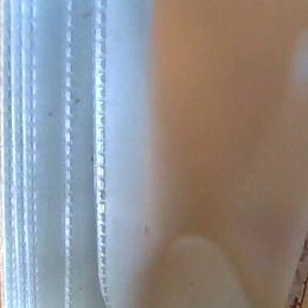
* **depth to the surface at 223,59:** 70 mm
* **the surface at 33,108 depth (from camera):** 73 mm
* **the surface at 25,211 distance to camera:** 78 mm
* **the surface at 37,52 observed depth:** 70 mm
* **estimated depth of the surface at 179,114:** 71 mm
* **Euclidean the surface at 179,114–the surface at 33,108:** 22 mm
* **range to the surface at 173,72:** 70 mm
